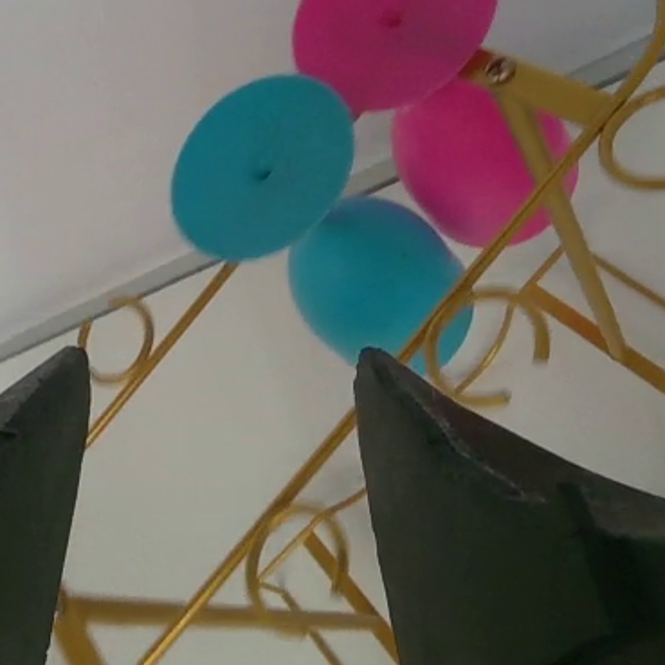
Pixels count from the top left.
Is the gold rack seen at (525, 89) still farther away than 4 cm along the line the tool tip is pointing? Yes.
